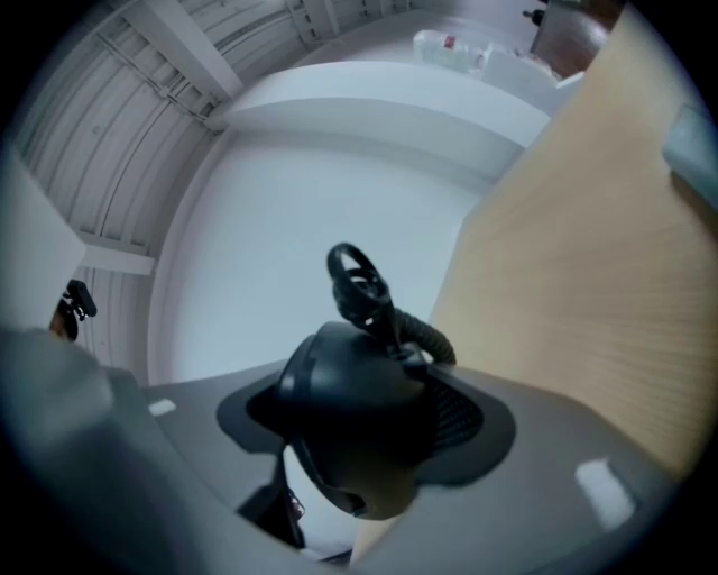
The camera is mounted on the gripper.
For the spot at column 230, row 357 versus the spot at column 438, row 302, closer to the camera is the spot at column 438, row 302.
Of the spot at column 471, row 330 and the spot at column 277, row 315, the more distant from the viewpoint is the spot at column 277, row 315.
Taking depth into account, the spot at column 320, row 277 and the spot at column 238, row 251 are 20.1 in apart.
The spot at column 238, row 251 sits 30.8 in from the camera.
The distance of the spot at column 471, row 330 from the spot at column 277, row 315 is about 29.4 in.
